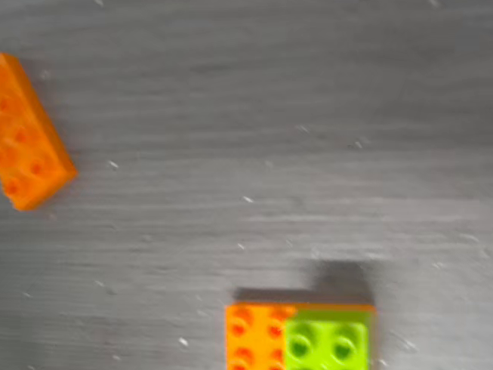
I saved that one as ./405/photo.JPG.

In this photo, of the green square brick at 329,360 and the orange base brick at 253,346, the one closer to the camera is the green square brick.
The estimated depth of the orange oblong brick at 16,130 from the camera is twenty-six centimetres.
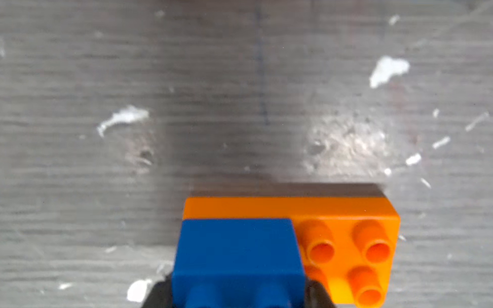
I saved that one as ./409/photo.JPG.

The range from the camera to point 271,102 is nine centimetres.
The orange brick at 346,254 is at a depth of ten centimetres.
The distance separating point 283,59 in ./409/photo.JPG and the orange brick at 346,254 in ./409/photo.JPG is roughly five centimetres.
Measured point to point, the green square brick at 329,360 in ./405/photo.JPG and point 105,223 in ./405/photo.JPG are thirteen centimetres apart.
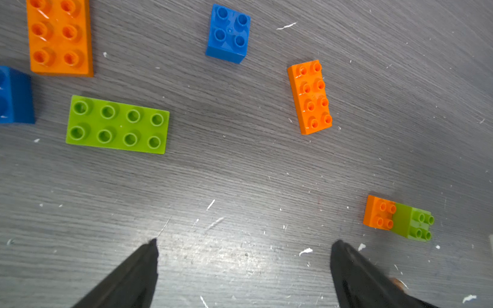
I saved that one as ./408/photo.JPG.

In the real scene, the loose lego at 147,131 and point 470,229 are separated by forty-five centimetres, point to point.
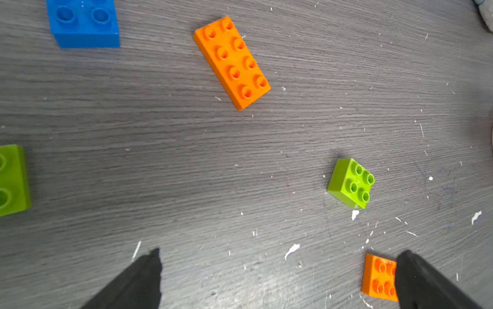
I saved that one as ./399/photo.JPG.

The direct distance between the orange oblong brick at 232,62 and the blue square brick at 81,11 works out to nine centimetres.
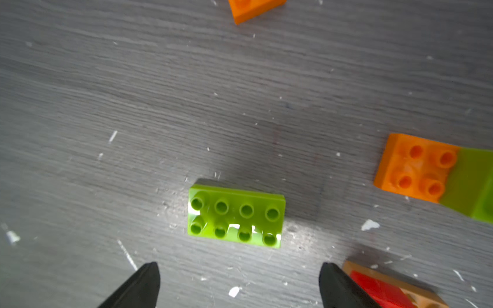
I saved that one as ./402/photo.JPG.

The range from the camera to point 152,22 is twelve centimetres.
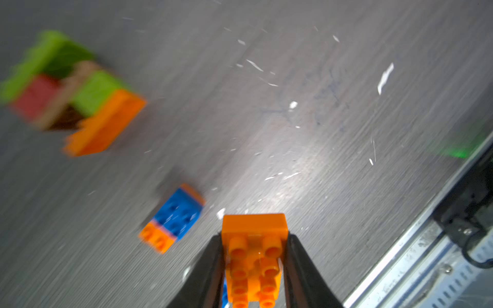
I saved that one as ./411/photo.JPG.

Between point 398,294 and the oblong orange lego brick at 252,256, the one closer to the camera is the oblong orange lego brick at 252,256.
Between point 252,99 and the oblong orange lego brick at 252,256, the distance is fourteen centimetres.
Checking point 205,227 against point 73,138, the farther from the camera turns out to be point 205,227.
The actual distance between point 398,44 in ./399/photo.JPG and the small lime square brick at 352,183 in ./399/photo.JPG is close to twenty-one centimetres.
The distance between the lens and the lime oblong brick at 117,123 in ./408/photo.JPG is fourteen centimetres.
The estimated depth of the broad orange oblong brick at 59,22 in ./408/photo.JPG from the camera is twelve centimetres.
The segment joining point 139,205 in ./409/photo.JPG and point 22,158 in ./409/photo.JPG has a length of four centimetres.
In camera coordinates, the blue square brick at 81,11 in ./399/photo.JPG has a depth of fifteen centimetres.
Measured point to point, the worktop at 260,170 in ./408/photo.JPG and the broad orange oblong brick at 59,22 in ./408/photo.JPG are eighteen centimetres apart.
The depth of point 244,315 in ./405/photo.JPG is twenty-one centimetres.
